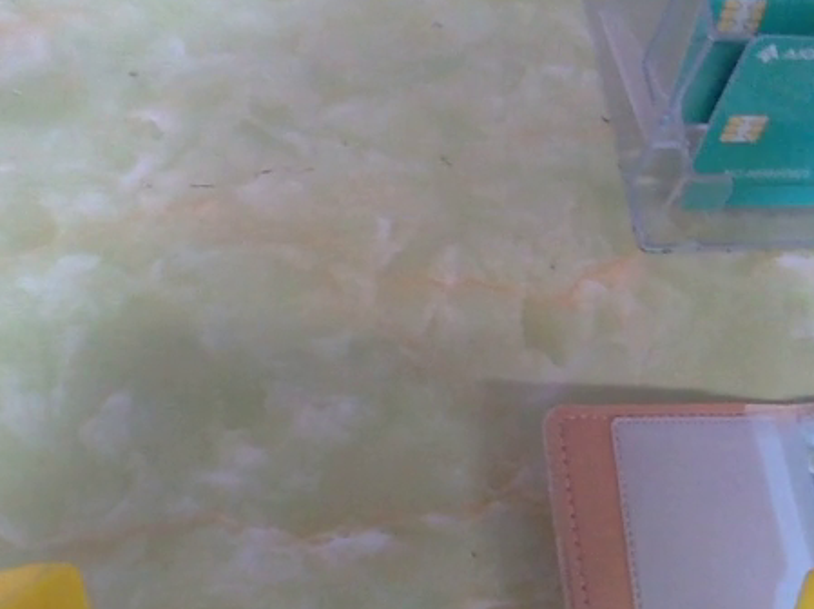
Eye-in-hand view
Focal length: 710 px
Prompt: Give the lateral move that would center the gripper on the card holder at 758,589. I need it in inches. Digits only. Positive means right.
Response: 3.1

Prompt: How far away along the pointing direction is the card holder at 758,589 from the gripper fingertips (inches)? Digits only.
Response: 2.2

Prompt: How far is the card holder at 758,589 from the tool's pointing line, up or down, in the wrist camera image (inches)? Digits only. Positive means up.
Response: -2.7

